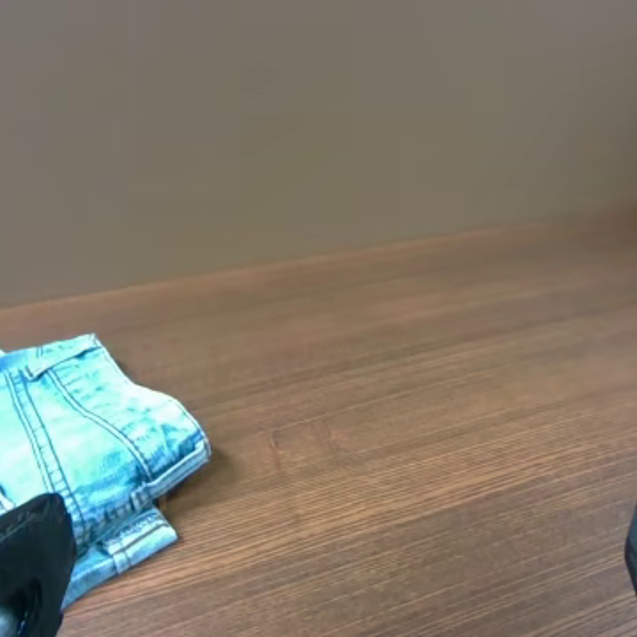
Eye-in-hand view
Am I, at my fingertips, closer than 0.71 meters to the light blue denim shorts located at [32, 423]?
yes
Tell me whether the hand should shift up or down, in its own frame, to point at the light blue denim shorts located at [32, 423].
down
